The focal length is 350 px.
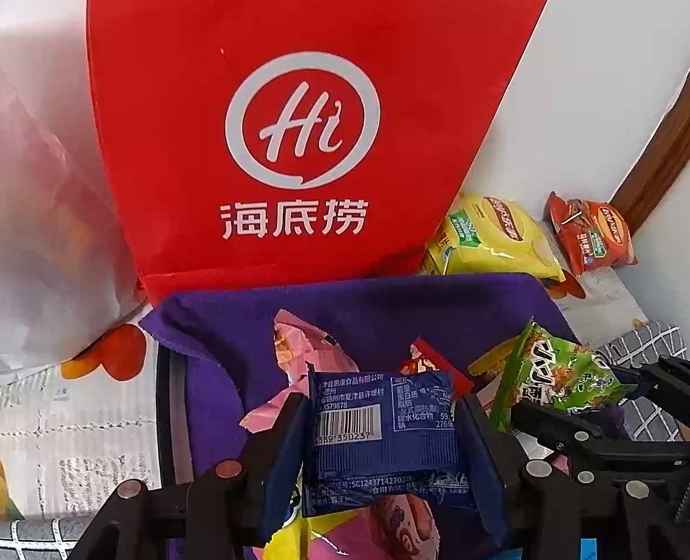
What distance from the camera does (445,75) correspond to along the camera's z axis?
0.163m

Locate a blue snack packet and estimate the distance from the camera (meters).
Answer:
(383, 447), 0.096 meters

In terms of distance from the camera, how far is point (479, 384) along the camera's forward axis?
252 mm

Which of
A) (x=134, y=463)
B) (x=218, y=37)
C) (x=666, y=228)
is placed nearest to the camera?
(x=218, y=37)

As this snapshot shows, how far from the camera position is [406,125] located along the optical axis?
0.615ft

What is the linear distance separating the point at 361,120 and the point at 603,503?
0.196 meters

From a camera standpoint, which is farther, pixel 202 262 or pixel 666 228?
pixel 666 228

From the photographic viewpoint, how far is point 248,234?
0.221 meters

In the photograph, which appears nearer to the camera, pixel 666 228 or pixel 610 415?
pixel 610 415

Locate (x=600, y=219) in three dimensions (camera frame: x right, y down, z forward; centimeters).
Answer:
(38.5, -10.4, 42.4)

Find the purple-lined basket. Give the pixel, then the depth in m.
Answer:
[366,310], 0.272 m

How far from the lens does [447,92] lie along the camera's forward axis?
0.564 feet

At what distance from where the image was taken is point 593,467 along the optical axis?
10.1 cm

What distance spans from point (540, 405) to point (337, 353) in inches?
4.72

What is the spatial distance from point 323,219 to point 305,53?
0.110 metres

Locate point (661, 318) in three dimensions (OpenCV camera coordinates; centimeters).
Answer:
(55.9, 5.4, 42.8)

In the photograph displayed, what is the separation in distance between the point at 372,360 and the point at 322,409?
0.149 meters

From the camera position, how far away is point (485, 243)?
32.1 centimetres

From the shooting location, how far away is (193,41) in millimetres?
121
